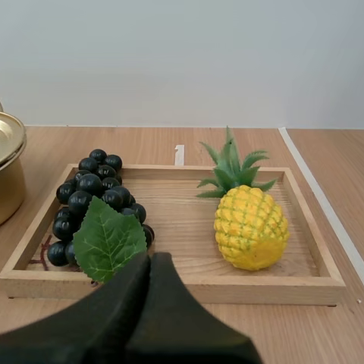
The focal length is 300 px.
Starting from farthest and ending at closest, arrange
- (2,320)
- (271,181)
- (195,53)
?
(195,53), (271,181), (2,320)

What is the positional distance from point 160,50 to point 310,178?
267 mm

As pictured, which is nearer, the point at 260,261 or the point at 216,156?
the point at 260,261

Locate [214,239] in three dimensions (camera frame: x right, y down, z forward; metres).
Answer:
(0.030, 0.054, 0.272)

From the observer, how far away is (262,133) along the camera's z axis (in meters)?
0.46

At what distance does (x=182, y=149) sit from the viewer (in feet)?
1.38

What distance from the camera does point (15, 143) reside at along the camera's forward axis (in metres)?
0.29

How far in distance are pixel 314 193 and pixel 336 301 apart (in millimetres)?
145

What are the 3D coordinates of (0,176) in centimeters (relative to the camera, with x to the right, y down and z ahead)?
(-16.7, -0.5, 27.0)

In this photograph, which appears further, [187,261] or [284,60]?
[284,60]

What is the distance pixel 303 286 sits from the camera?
21.4 centimetres

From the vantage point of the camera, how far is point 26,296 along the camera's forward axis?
23.2 centimetres

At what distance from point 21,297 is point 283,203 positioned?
260 millimetres

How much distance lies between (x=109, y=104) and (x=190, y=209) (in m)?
0.25

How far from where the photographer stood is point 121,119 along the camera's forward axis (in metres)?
0.48

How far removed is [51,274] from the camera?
0.22 metres

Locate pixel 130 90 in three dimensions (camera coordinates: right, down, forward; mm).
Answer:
(-78, -139, 449)

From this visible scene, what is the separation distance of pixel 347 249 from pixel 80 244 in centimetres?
23.7

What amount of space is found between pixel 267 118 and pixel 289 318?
0.33 m

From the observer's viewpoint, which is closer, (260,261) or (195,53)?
(260,261)

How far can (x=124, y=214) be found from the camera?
0.740 ft

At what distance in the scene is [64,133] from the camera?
0.46 meters

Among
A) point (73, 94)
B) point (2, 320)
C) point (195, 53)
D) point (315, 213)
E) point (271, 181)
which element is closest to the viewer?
point (2, 320)
